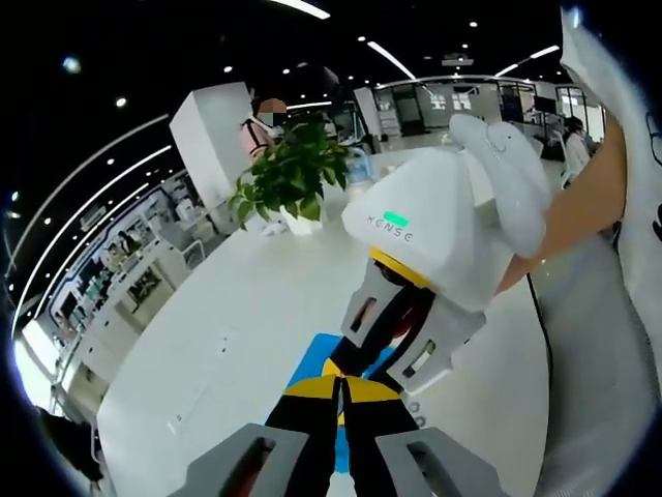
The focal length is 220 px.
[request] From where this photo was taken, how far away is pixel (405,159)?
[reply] It's about 1.122 m away.
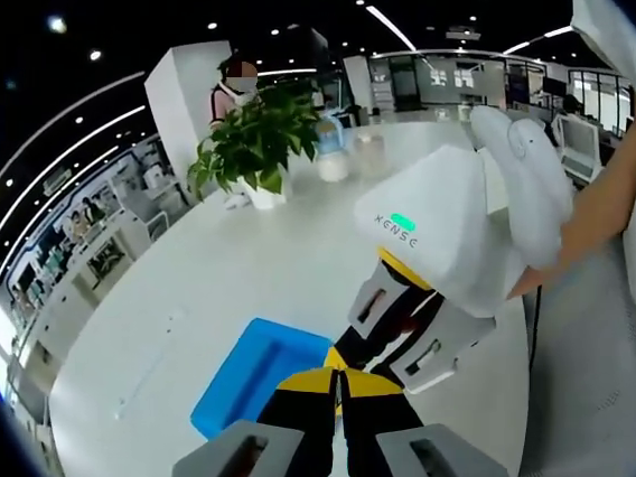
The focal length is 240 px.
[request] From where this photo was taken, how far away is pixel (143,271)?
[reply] It's about 0.659 m away.
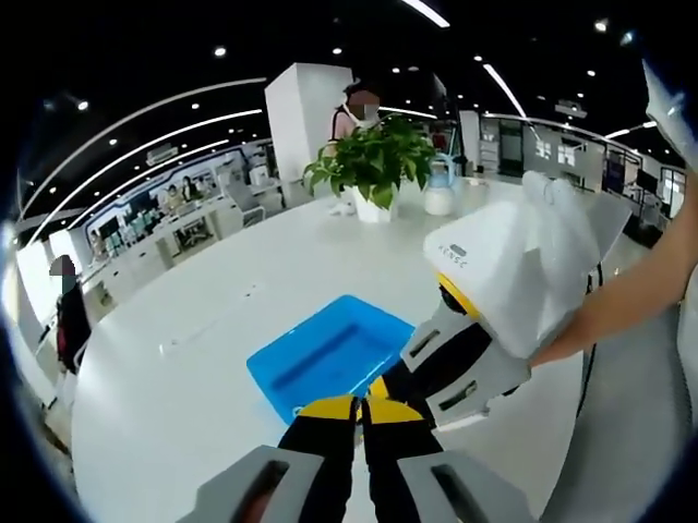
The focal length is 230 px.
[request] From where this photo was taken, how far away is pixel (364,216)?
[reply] It's about 0.740 m away.
